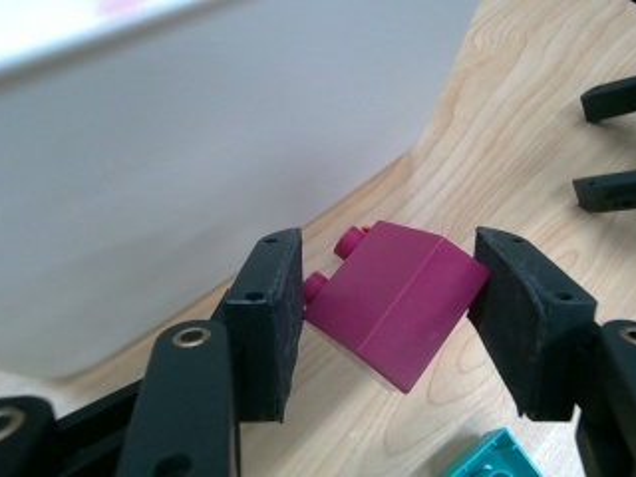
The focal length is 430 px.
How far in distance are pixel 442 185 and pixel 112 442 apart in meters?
0.23

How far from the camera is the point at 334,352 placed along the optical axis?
20.2cm

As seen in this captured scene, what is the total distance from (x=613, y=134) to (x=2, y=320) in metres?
0.35

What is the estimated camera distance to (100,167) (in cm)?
10.2

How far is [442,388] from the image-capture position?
197 mm

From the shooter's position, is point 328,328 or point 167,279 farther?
point 167,279

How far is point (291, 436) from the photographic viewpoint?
0.603 ft

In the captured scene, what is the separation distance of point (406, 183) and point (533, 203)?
3.10 inches

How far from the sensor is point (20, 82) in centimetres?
7.6

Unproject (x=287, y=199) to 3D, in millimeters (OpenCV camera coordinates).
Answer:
(-13, -16, 183)

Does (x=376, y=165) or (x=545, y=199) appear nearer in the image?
(x=376, y=165)

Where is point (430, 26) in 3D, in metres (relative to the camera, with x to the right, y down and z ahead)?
(0.041, -0.078, 0.155)

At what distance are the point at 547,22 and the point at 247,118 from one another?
33.9 centimetres

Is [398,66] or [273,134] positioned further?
[398,66]

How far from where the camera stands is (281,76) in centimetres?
11.9

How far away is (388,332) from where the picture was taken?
3.46 inches

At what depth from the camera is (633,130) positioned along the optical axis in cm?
29.0

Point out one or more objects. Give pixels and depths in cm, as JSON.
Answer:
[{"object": "toy brick", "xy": [392, 299], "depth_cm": 8.9}]
